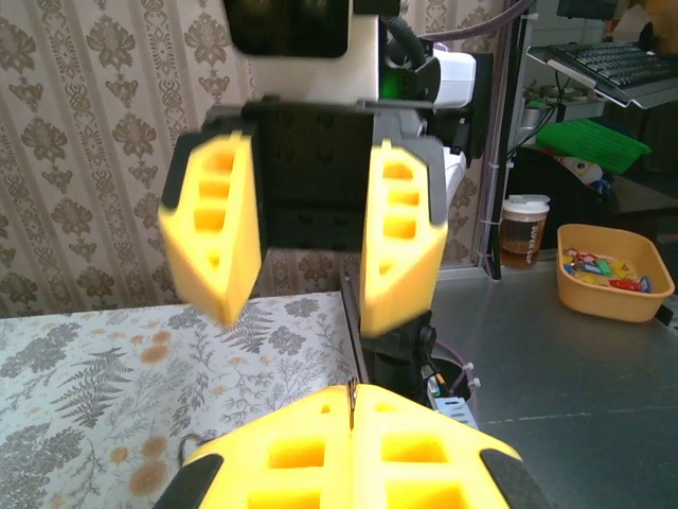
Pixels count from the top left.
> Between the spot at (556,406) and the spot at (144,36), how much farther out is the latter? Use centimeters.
8.0 cm
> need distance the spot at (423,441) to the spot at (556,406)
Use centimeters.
55.4 cm
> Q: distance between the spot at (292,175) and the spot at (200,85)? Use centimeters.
56.3 cm
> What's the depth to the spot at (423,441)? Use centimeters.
7.2 cm
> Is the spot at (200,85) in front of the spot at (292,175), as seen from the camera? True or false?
false
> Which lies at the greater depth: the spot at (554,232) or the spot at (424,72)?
the spot at (554,232)
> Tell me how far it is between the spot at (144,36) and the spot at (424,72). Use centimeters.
52.4 cm
